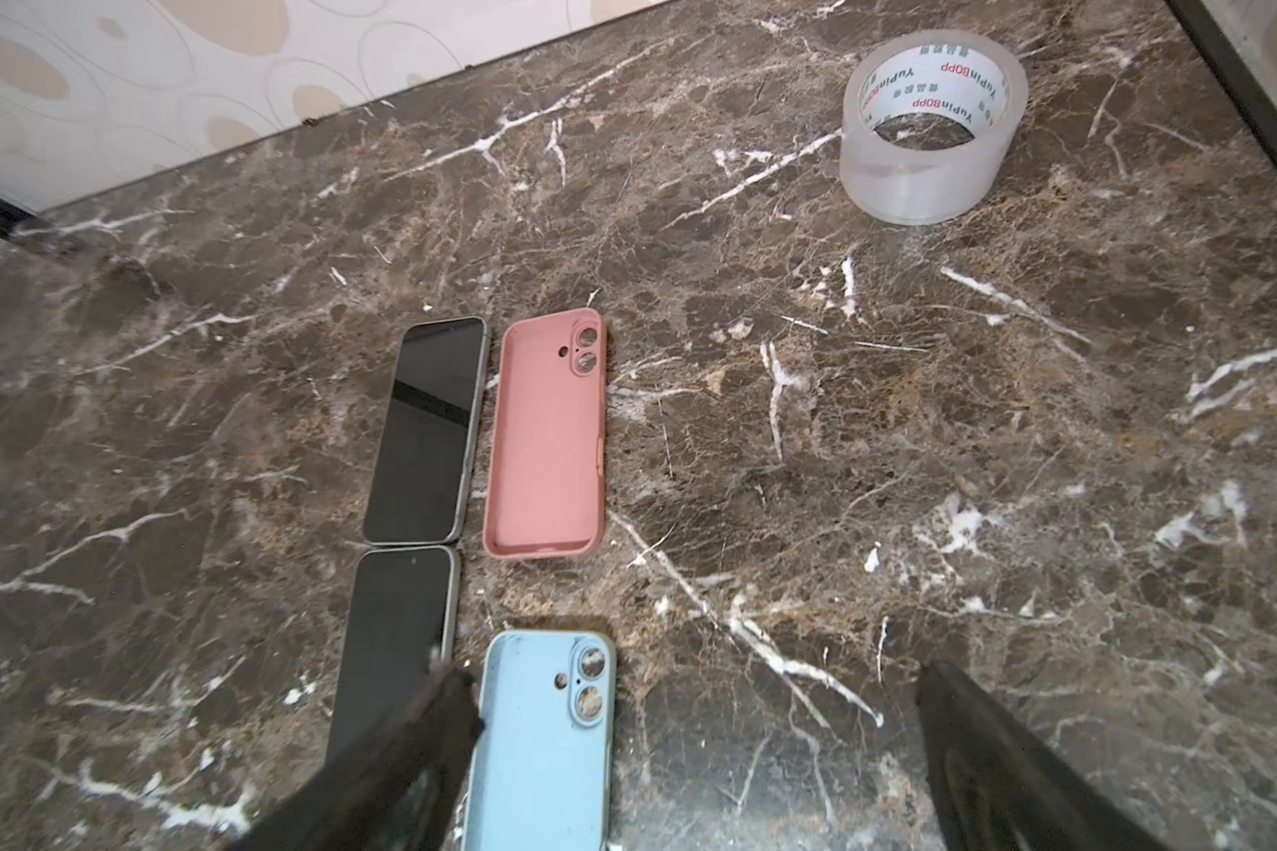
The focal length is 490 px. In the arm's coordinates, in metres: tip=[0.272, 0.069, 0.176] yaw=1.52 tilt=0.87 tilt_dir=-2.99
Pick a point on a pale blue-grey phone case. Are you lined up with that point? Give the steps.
Pale blue-grey phone case: pixel (537, 780)
Where the gripper would land if lowered straight down: (769, 650)
Offset right in the picture ≈ -0.120 m
Offset up in the picture ≈ -0.058 m
Picture right, in the arm's axes = (cos(yaw), sin(yaw)) = (cos(1.52), sin(1.52)) = (0.051, 0.999)
Picture up, in the arm's axes = (-sin(yaw), cos(yaw)) = (-0.999, 0.051)
Move = offset right · picture right + offset up · picture up = -0.120 · (0.051, 0.999) + (-0.058) · (-0.999, 0.051) = (0.052, -0.123) m
New position = tip + move = (0.272, 0.069) + (0.052, -0.123) = (0.324, -0.054) m
Length of the move = √(0.052² + (-0.123)²) = 0.134 m
Lined up (within 0.02 m)? 0.134 ≥ 0.02, so no
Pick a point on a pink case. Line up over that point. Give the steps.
Pink case: pixel (542, 520)
Where the gripper would land if lowered straight down: (769, 650)
Offset right in the picture ≈ -0.132 m
Offset up in the picture ≈ 0.065 m
Picture right, in the arm's axes = (cos(yaw), sin(yaw)) = (cos(1.52), sin(1.52)) = (0.051, 0.999)
Picture up, in the arm's axes = (-sin(yaw), cos(yaw)) = (-0.999, 0.051)
Move = offset right · picture right + offset up · picture up = -0.132 · (0.051, 0.999) + 0.065 · (-0.999, 0.051) = (-0.072, -0.129) m
New position = tip + move = (0.272, 0.069) + (-0.072, -0.129) = (0.200, -0.060) m
Length of the move = √((-0.072)² + (-0.129)²) = 0.148 m
Lined up before moving (within 0.02 m)? 0.148 ≥ 0.02, so no
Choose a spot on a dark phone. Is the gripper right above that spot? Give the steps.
Dark phone: pixel (422, 475)
Where the gripper would land if lowered straight down: (769, 650)
Offset right in the picture ≈ -0.219 m
Offset up in the picture ≈ 0.094 m
Picture right, in the arm's axes = (cos(yaw), sin(yaw)) = (cos(1.52), sin(1.52)) = (0.051, 0.999)
Picture up, in the arm's axes = (-sin(yaw), cos(yaw)) = (-0.999, 0.051)
Move = offset right · picture right + offset up · picture up = -0.219 · (0.051, 0.999) + 0.094 · (-0.999, 0.051) = (-0.105, -0.214) m
New position = tip + move = (0.272, 0.069) + (-0.105, -0.214) = (0.167, -0.145) m
Length of the move = √((-0.105)² + (-0.214)²) = 0.238 m
Lined up (within 0.02 m)? 0.238 ≥ 0.02, so no
